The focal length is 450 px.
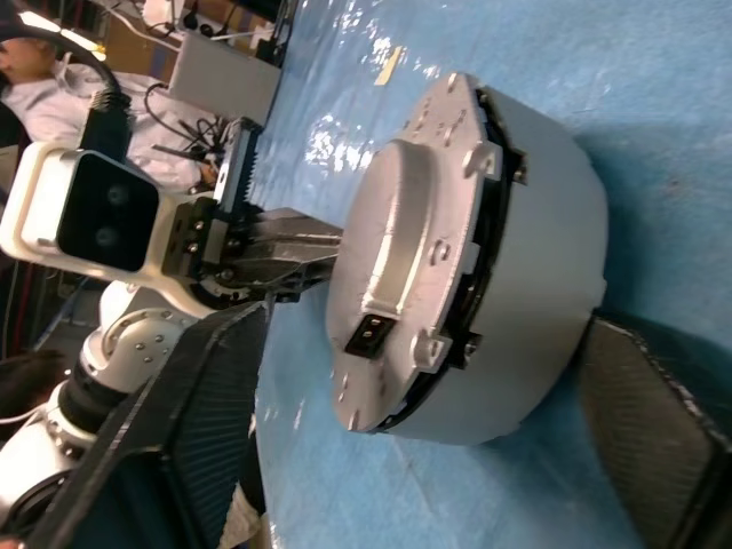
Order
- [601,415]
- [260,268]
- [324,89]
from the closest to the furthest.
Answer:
[601,415] < [260,268] < [324,89]

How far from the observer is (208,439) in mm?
68

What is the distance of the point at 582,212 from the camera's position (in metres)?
0.085

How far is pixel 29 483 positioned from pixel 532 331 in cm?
32.7

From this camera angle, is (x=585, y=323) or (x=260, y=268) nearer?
(x=585, y=323)

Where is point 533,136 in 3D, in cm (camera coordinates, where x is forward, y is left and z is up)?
(8.9, -3.4, 2.7)

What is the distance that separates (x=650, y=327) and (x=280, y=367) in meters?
0.260

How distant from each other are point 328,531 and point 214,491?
0.146 meters

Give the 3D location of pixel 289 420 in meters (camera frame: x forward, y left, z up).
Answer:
(0.270, 0.042, -0.086)

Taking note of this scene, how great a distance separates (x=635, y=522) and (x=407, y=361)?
1.70 inches

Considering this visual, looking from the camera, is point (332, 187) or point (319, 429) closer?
point (319, 429)

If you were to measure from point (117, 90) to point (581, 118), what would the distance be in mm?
188

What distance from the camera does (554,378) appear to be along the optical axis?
8.9cm

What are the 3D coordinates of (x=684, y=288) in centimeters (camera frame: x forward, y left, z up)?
(8.8, -6.3, -0.3)

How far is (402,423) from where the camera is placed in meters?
0.095

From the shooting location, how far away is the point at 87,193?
0.520 ft

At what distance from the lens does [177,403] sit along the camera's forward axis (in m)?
0.063

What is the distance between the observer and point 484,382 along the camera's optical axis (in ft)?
0.284

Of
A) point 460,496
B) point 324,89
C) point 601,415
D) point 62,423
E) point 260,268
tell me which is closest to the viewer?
point 601,415

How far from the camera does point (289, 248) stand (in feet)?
0.522

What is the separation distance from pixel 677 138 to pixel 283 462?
0.245 m

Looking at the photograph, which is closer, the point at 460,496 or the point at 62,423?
the point at 460,496

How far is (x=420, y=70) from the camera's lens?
0.232 meters
